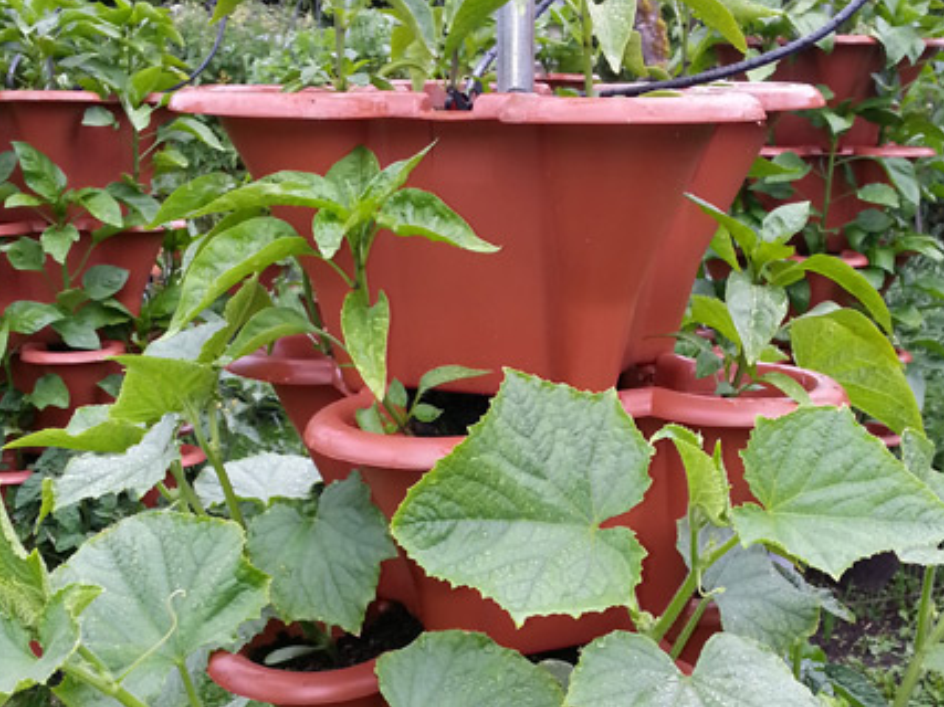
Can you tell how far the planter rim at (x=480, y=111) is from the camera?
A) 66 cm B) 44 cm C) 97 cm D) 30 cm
C)
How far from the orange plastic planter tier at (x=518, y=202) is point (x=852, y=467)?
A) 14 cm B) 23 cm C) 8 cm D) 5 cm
B)
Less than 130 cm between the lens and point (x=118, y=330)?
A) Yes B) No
B)
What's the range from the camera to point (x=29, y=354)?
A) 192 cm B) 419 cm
A)
